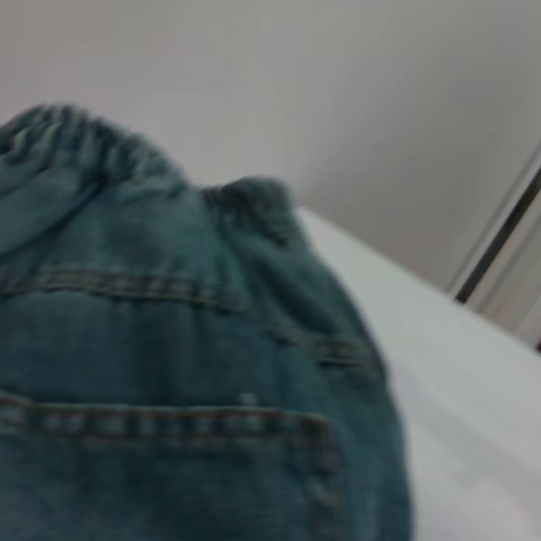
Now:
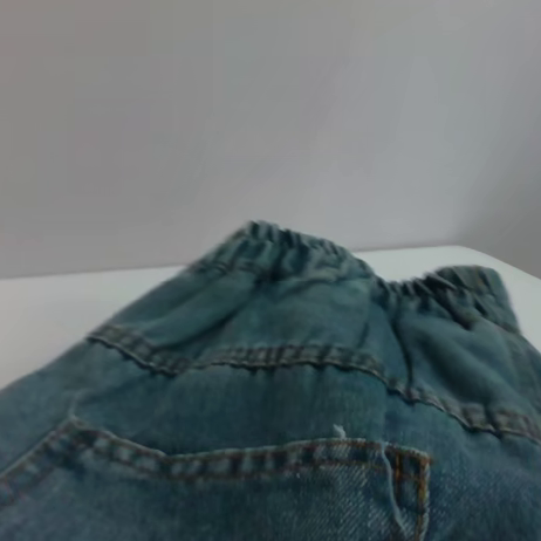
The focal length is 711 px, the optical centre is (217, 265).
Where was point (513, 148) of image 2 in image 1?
[363, 118]
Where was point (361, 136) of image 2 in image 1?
[211, 70]
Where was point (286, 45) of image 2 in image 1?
out of view
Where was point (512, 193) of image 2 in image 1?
[360, 164]
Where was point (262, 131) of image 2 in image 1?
[106, 39]
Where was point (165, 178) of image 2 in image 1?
out of view
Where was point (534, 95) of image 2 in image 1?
[387, 69]
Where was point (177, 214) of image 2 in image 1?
[7, 108]
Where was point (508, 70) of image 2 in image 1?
[363, 37]
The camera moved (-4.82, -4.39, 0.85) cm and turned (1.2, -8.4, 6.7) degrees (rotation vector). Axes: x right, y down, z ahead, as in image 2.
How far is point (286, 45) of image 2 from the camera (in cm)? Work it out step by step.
In image 1: out of view, so can't triangulate
Estimated depth ≈ 43.6 cm
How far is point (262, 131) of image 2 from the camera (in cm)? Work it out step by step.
In image 1: (106, 39)
Lens distortion: small
Without the rotation = (106, 39) rotated by (-1.2, 8.4, -6.7) degrees = (187, 67)
Parallax in x = 187 − 262 = -75 px
Pixels from centre = 187 − 217 = -30 px
Depth = (focal length × move right − pixels from centre × move ahead) ÷ parallax = (711 × (-4.82) − (-30) × 0.85) ÷ (-75) = (-3427.02 − (-25.5)) ÷ (-75) = -3401.52 ÷ (-75) = 45.4 cm
